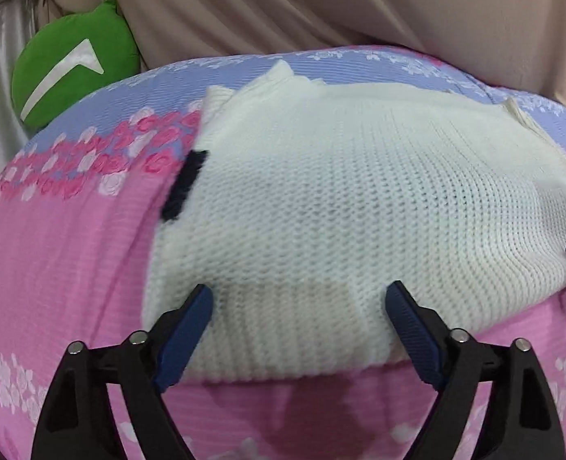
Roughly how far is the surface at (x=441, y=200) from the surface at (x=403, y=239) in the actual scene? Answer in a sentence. That's roughly 37 mm.
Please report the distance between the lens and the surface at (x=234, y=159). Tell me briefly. 155 mm from the camera.
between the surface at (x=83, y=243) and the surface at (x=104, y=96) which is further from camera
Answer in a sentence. The surface at (x=104, y=96) sits farther back.
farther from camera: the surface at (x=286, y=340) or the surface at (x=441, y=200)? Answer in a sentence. The farther one is the surface at (x=441, y=200).
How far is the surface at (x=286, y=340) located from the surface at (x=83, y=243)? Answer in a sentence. That's roughly 165 mm.
